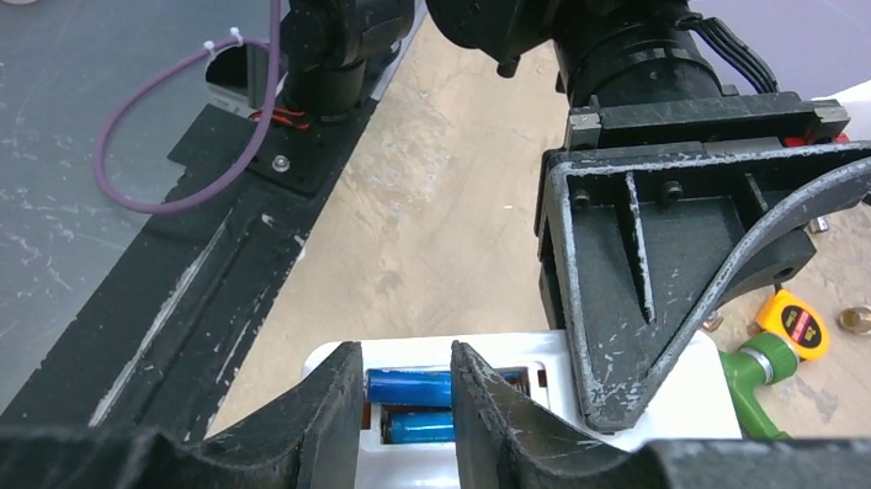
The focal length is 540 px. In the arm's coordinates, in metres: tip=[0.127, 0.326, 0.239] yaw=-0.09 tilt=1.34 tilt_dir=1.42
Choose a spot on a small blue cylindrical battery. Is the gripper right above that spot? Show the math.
Small blue cylindrical battery: at (424, 426)
Spot straight below the gripper: (395, 373)
Offset right in the image ≈ 0.009 m
Offset up in the image ≈ -0.015 m
Image right, in the arm's axes = (cos(yaw), sin(yaw)) = (cos(-0.09), sin(-0.09)) = (0.996, -0.090)
Image up, in the arm's axes = (-sin(yaw), cos(yaw)) = (0.090, 0.996)
Move = offset right × image right + offset up × image up = 0.009 × (0.996, -0.090) + (-0.015) × (0.090, 0.996) = (0.008, -0.016) m
Target = tip + move = (0.127, 0.326) + (0.008, -0.016) = (0.135, 0.310) m
Distance to move = √(0.008² + (-0.016)²) = 0.018 m
Lined up (within 0.02 m)? 0.018 < 0.02, so yes
